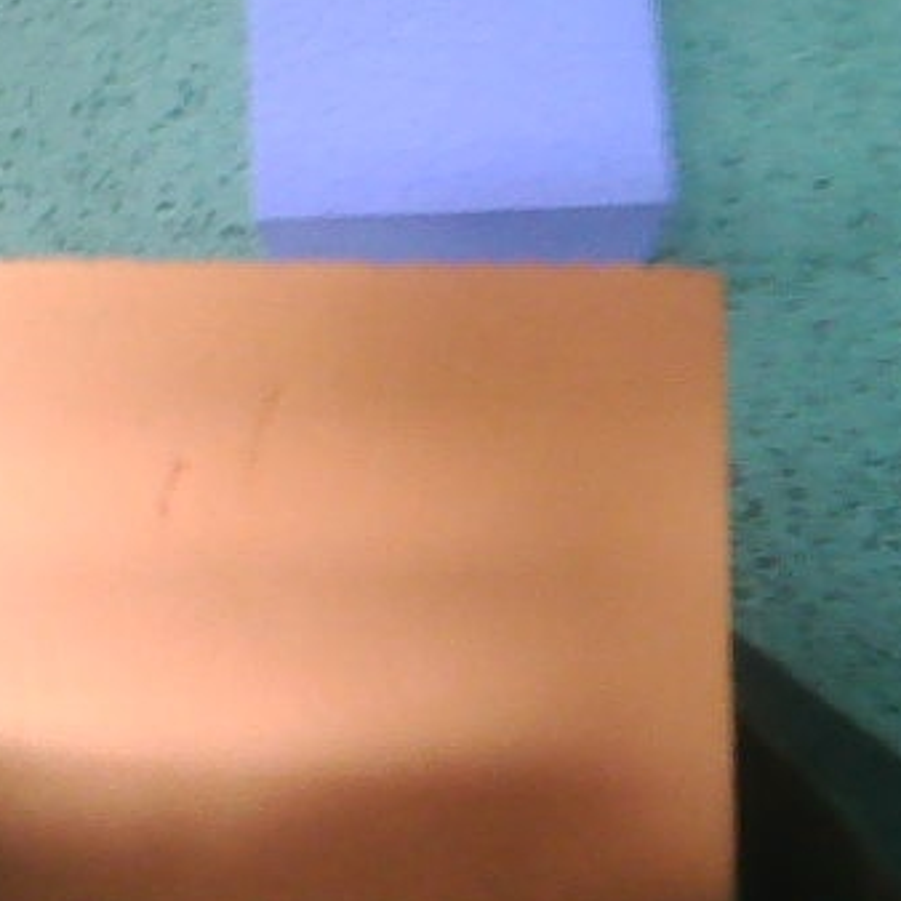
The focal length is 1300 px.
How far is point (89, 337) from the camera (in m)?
0.099
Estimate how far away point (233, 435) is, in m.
0.097
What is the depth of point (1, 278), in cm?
10.0
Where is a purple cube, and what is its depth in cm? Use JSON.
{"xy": [462, 94], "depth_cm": 19.2}
